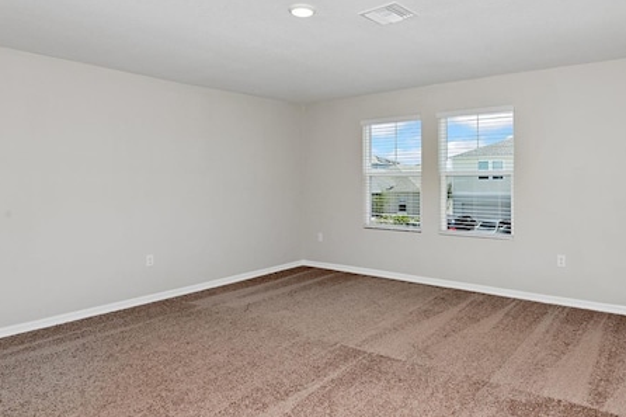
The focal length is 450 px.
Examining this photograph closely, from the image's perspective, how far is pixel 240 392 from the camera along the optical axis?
284 centimetres

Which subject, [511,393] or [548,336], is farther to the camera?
[548,336]

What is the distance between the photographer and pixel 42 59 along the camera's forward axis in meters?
4.15

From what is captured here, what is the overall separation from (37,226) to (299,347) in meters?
2.57

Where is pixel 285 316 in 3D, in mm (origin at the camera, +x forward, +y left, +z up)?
(4328, 239, -1001)

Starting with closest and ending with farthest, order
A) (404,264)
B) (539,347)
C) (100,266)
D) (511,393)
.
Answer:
(511,393) < (539,347) < (100,266) < (404,264)

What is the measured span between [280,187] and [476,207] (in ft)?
8.81

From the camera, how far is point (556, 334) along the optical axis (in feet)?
11.7

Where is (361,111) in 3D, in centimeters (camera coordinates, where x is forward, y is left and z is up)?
(594, -66, 130)

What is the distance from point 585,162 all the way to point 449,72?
162 centimetres

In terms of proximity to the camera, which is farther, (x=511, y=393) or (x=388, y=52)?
(x=388, y=52)

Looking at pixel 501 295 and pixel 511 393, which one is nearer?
pixel 511 393

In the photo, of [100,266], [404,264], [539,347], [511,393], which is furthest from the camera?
[404,264]

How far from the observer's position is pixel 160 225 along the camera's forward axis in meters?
5.11

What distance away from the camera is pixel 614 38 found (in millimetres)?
3296

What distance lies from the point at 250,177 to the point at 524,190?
3.35 m

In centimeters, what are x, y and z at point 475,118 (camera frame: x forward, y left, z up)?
(496, -187, 103)

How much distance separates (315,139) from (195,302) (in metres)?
2.80

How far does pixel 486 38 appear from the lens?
339cm

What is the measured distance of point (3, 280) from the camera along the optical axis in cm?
406

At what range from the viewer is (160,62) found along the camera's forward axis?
169 inches

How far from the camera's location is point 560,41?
3407 mm

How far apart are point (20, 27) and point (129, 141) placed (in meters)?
1.54
